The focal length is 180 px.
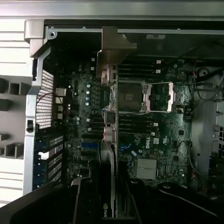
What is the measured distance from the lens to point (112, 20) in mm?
274

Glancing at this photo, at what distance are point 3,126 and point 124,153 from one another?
0.311 meters

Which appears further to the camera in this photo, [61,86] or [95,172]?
[61,86]

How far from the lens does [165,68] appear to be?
1.370 feet

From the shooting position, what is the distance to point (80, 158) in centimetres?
42.5

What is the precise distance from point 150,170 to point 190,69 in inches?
9.47

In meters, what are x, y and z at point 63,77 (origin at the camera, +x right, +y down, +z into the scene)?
(-0.113, -0.081, 0.424)

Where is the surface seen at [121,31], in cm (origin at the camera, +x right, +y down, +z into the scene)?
(1.4, -11.9, 27.4)

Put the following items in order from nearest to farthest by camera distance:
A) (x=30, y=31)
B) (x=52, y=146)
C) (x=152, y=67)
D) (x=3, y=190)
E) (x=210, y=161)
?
(x=30, y=31) < (x=52, y=146) < (x=210, y=161) < (x=152, y=67) < (x=3, y=190)

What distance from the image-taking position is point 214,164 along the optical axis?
1.182 ft

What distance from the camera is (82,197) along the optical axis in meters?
0.088

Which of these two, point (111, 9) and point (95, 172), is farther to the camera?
point (111, 9)

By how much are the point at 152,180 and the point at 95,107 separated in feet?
0.685

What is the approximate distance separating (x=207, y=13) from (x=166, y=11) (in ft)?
0.292

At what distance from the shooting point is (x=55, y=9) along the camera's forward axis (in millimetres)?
446

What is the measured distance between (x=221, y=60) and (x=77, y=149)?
0.378 m

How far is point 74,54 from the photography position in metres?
0.423

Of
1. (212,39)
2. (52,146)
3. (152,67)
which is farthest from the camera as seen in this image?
(152,67)

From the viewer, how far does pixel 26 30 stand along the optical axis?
0.281m

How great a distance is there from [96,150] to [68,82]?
0.564ft

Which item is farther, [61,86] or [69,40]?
[61,86]

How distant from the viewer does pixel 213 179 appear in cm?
35.6

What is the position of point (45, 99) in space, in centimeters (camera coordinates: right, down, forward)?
(-12.9, -2.5, 34.7)
